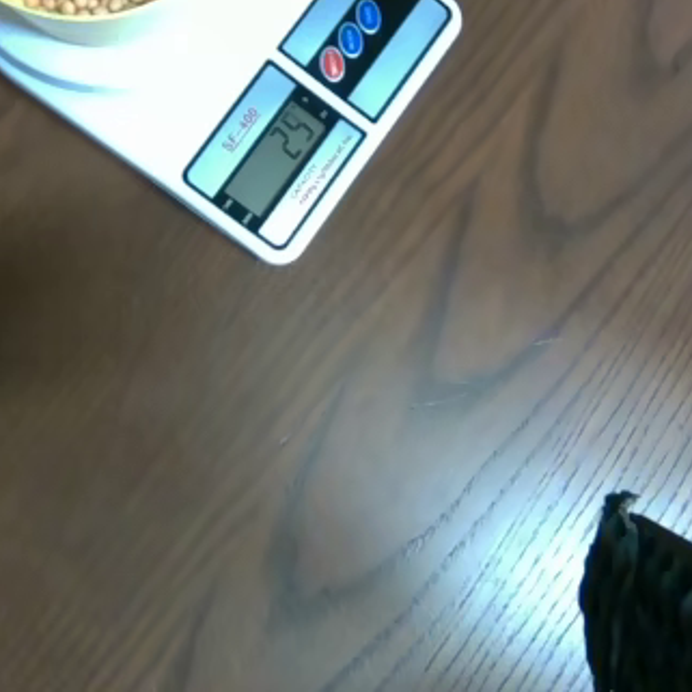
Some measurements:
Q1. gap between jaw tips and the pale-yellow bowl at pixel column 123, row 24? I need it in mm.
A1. 219

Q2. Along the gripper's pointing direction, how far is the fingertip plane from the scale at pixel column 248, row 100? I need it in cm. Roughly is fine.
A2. 25

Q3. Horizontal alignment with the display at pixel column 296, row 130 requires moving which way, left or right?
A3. right

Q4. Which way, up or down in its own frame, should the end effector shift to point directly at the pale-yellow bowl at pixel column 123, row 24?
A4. up

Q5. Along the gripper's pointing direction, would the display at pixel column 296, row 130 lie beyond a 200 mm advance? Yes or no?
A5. Yes

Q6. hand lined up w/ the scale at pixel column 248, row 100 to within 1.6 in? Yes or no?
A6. Yes

